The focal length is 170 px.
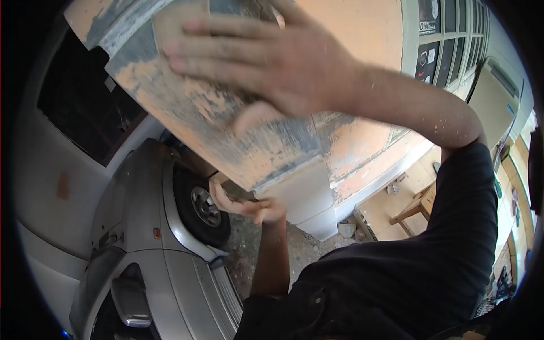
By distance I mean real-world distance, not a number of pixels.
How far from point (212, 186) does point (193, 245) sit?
3.228 ft

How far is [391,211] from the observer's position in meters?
1.083

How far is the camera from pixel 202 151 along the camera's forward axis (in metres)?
0.209

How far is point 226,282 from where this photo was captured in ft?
3.691

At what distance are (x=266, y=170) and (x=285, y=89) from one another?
0.177 metres

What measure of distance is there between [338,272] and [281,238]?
0.486ft

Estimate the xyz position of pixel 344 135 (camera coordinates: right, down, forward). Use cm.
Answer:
(17.6, -9.2, 43.1)

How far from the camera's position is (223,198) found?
293 millimetres

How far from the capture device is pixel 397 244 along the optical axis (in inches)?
8.54

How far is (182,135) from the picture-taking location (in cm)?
17.9

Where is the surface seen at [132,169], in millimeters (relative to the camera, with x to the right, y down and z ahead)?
(-1148, -7, 1022)

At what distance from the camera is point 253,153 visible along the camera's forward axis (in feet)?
0.820

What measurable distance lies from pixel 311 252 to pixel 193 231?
3.264 feet

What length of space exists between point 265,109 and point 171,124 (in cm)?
10.7

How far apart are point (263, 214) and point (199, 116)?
0.586 feet

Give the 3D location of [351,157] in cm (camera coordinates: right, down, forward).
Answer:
(24.7, -4.3, 54.4)

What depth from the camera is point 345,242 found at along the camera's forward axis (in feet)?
4.346

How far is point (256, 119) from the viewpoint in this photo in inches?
6.19
